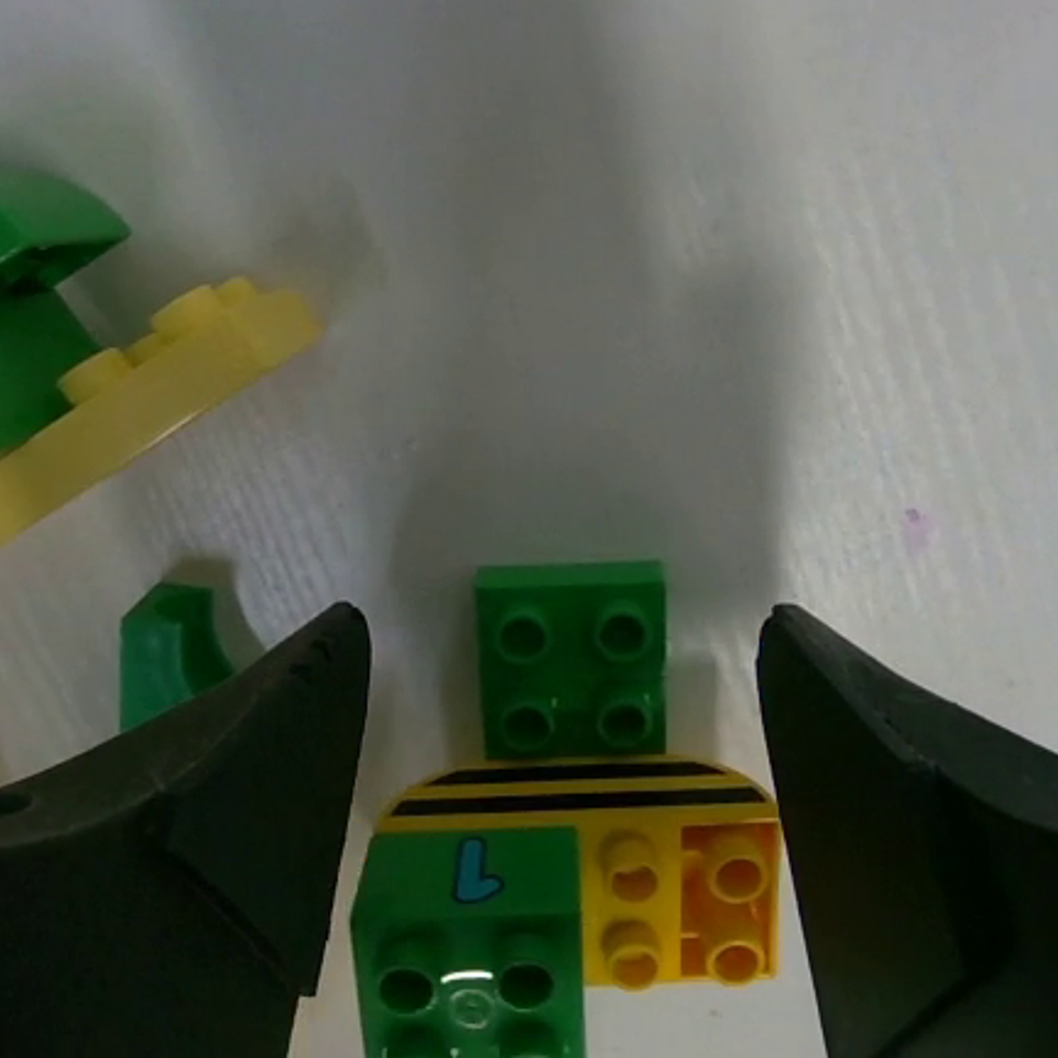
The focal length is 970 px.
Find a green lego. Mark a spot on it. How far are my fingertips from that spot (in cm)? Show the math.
Where the fingertips would meet: pixel (562, 628), depth ~ 14.9 cm
Green lego: pixel (468, 949), depth ~ 12.8 cm
Ahead = object depth - fingertip depth = 12.8 - 14.9 = -2.1 cm
Right of the fingertips ~ -1.2 cm
Down from the fingertips ~ 4.0 cm
Total distance = sqrt(ahead**2 + right**2 + down**2) = sqrt((-2.1)**2 + (-1.2)**2 + 4.0**2) = 4.7 cm
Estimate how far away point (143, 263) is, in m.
0.147
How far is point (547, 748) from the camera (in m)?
0.160
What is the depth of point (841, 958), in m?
0.105
